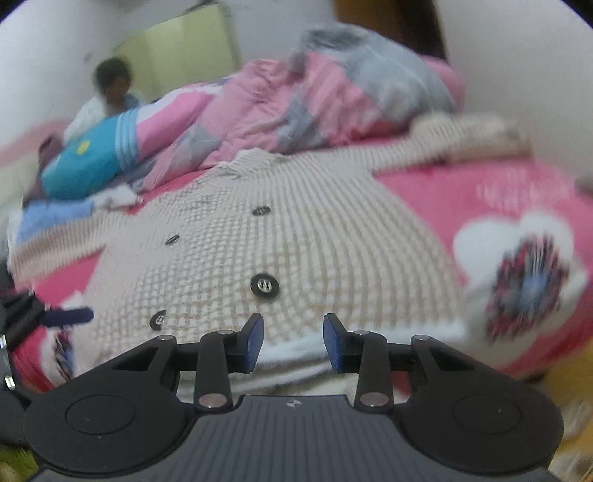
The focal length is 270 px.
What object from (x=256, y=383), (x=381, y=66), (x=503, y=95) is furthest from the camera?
(x=503, y=95)

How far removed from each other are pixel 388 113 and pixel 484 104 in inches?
50.34

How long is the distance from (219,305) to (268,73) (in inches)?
35.91

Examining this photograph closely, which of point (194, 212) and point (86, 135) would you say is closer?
point (194, 212)

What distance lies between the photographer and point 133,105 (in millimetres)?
1019

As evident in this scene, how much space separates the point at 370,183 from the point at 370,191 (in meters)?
0.028

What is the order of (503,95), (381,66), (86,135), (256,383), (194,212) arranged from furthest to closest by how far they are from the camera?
(503,95) → (86,135) → (381,66) → (194,212) → (256,383)

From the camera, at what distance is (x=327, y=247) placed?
0.285 m

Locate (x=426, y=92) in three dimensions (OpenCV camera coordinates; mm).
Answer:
(362, -441, 596)

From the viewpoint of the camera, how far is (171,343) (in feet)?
0.292

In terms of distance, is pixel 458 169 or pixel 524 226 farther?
pixel 458 169

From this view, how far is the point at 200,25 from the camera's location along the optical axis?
1.629m

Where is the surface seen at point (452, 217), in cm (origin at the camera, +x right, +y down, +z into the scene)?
(19.7, -4.6, 30.1)

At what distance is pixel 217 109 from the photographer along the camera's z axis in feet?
2.709

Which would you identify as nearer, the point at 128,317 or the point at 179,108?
the point at 128,317

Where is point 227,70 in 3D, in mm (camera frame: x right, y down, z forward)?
(-558, -1557, 1918)

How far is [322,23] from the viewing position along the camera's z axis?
1862mm

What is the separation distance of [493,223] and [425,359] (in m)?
0.283

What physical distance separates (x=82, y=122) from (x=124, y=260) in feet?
3.074

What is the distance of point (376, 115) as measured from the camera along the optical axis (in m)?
0.653

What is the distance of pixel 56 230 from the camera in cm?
51.5

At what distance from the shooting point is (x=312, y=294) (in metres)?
0.240

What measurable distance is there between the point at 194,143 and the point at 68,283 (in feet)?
1.918
